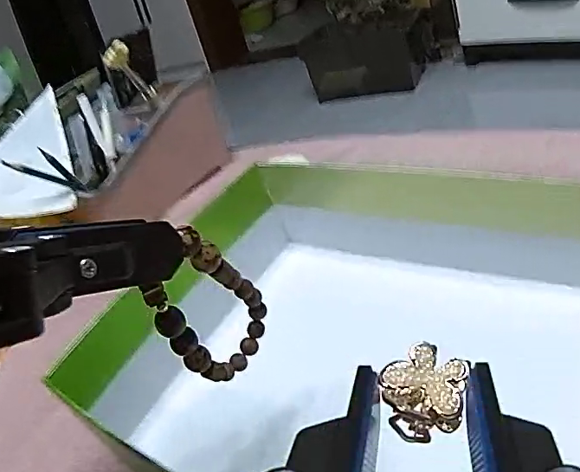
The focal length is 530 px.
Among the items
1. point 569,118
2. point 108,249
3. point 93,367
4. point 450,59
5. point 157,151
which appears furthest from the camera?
point 450,59

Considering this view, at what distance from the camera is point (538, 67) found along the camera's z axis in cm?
157.8

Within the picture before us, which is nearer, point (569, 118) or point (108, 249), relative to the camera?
point (108, 249)

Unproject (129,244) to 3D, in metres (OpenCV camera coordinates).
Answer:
(-0.049, 0.002, 0.157)

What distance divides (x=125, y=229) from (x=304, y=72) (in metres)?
2.22

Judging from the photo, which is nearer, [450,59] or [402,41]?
[402,41]

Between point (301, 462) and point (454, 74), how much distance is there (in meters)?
1.84

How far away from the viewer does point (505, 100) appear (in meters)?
1.48

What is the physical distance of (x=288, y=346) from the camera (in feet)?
1.05

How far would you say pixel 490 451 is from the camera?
0.269ft

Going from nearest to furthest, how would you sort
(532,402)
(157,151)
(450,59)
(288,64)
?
(532,402) → (157,151) → (450,59) → (288,64)

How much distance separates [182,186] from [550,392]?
41.1 centimetres

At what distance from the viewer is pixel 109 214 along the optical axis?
0.48 m

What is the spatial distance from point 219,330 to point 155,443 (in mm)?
92

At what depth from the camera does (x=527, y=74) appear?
1560 mm

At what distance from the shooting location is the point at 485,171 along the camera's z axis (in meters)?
0.40

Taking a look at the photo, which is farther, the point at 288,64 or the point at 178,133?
the point at 288,64

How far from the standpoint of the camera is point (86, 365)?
0.28 m

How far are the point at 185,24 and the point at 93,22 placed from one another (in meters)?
0.79

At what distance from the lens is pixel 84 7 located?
2.95 m

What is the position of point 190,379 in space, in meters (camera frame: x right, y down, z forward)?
(-0.066, 0.089, 0.327)

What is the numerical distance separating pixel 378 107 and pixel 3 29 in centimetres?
304.6

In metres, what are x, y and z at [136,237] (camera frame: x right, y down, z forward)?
(-0.048, 0.000, 0.161)
